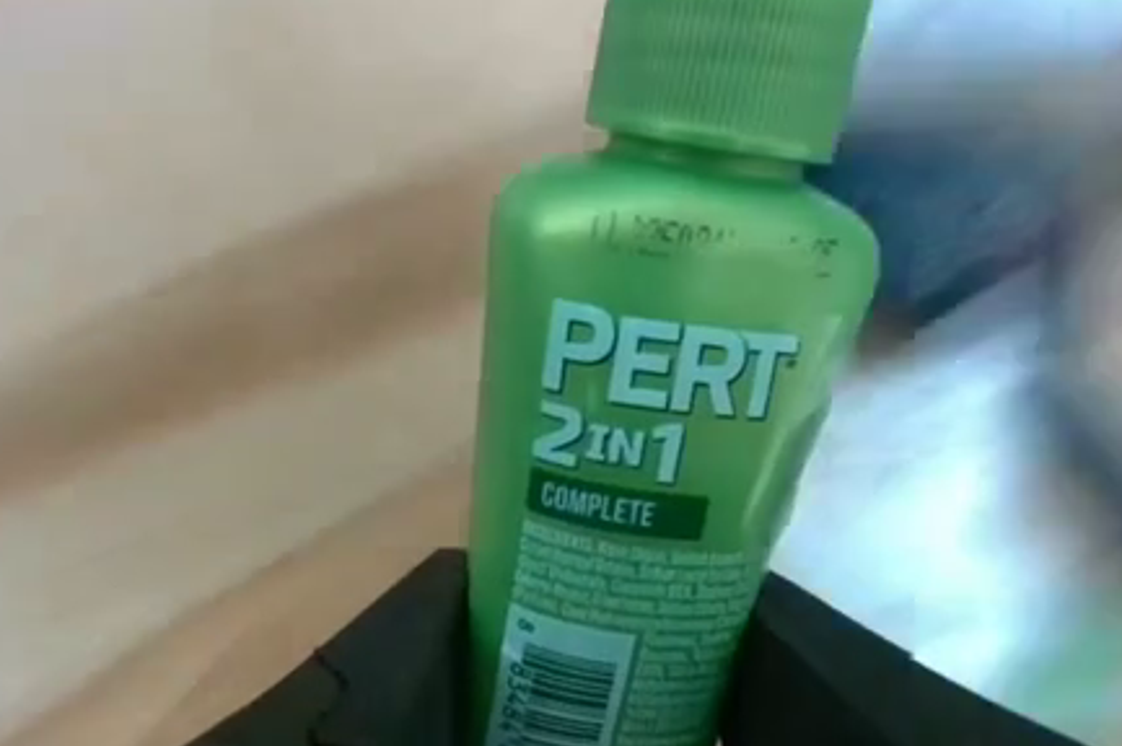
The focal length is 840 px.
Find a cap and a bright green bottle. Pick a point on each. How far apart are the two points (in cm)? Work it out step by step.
Cap: pixel (734, 47), depth ≈ 6.8 cm
Bright green bottle: pixel (669, 405), depth ≈ 7.2 cm
Difference across the image ≈ 2.9 cm
Depth difference = 7.2 - 6.8 = 0.4 cm
Total distance = sqrt(difference across the image^2 + depth difference^2) = sqrt(2.9^2 + 0.4^2) = 2.9 cm
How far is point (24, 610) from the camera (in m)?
0.128
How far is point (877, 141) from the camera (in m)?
0.147
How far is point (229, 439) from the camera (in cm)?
13.3
